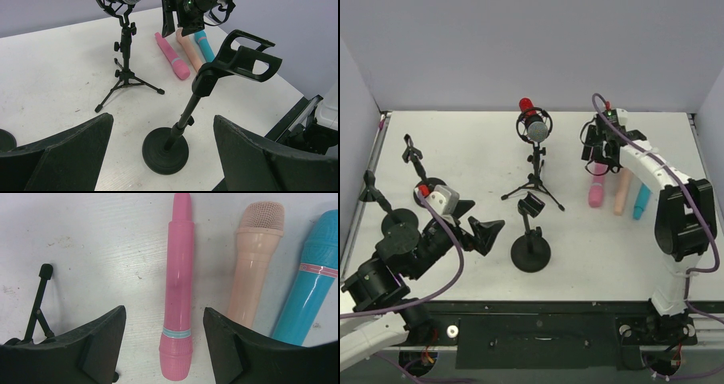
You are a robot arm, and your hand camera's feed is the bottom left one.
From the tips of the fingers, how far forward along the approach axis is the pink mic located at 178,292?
Around 5.0 centimeters to go.
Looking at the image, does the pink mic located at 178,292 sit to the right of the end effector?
Yes.
